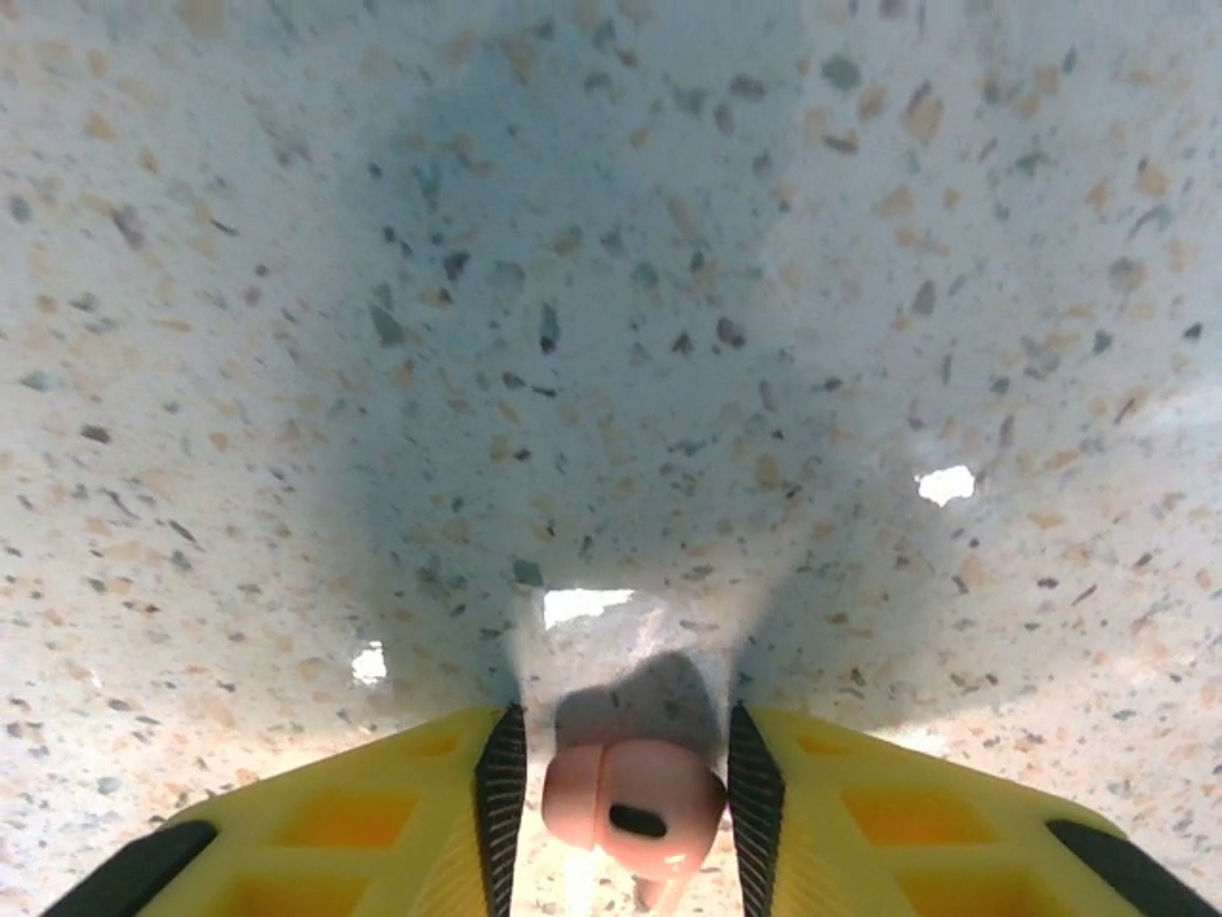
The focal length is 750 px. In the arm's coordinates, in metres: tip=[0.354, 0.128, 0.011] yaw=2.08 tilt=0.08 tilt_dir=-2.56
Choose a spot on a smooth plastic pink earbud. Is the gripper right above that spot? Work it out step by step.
Smooth plastic pink earbud: pixel (642, 801)
Where the gripper would land: (624, 744)
Error right in the picture ≈ 0.002 m
Error up in the picture ≈ -0.002 m
Picture right, in the arm's axes = (cos(yaw), sin(yaw)) = (cos(2.08), sin(2.08)) = (-0.487, 0.873)
Picture up, in the arm's axes = (-sin(yaw), cos(yaw)) = (-0.873, -0.487)
Move = error right × picture right + error up × picture up = 0.002 × (-0.487, 0.873) + (-0.002) × (-0.873, -0.487) = (0.001, 0.003) m
Goal = tip + move = (0.354, 0.128) + (0.001, 0.003) = (0.355, 0.131) m
Length of the move = √(0.001² + 0.003²) = 0.003 m
Lined up (within 0.02 m)? 0.003 < 0.02, so yes
